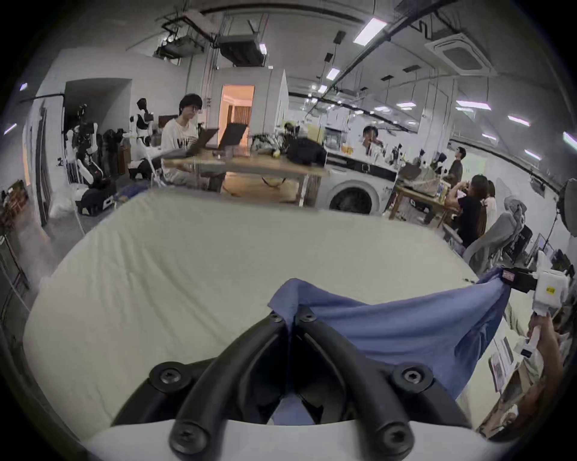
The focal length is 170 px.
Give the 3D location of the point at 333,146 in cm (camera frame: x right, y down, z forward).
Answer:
(35.9, -68.4, 123.7)

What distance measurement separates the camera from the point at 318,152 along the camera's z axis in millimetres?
992

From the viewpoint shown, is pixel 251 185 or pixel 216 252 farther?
pixel 251 185

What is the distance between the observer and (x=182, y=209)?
655mm

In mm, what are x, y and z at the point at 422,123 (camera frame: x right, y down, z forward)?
(4901, -3972, 4175)

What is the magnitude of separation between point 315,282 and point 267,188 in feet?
3.734

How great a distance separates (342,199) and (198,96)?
5.100 ft

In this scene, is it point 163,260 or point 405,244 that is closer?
point 163,260

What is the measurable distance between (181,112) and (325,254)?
1.670 m

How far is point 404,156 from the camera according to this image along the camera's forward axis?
5.185m

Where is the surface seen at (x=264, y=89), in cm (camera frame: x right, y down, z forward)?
(-78.7, -457.9, 424.6)

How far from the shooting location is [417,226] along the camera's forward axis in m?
0.984

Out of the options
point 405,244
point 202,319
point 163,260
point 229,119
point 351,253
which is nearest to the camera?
point 202,319

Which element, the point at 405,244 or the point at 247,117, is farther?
the point at 247,117

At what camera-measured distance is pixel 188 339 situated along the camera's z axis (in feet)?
0.844

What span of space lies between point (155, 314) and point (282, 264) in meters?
0.366

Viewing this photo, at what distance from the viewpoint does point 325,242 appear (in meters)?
0.639

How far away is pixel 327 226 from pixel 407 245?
0.427 m

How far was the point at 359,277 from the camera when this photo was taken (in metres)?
0.497

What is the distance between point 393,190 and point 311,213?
0.814 meters

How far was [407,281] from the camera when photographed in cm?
50.0

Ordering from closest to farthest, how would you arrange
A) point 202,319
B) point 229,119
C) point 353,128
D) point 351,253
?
point 202,319
point 351,253
point 229,119
point 353,128

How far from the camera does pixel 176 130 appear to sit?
1.134 meters
